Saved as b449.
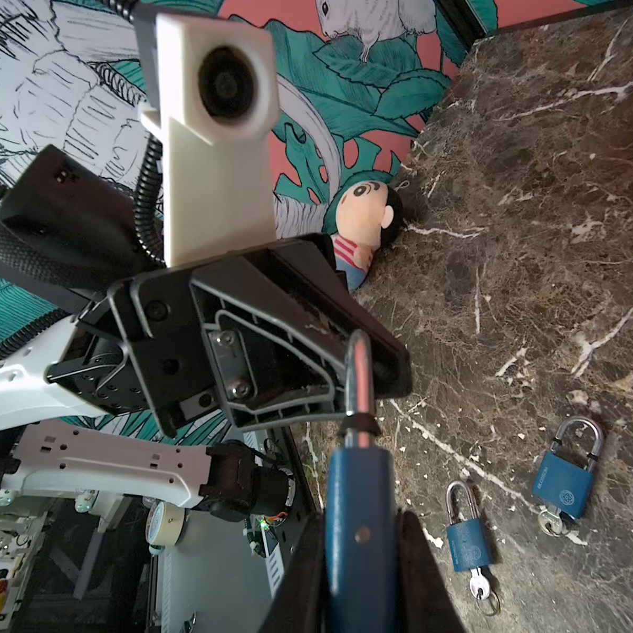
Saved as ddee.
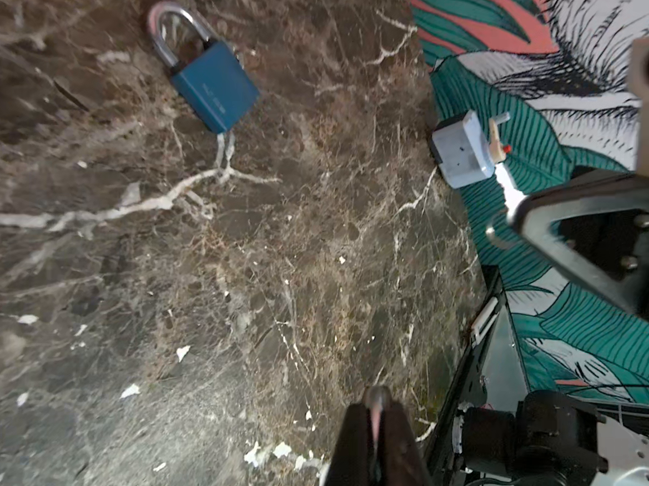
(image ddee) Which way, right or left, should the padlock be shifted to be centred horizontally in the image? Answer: right
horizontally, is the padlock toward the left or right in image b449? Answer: right
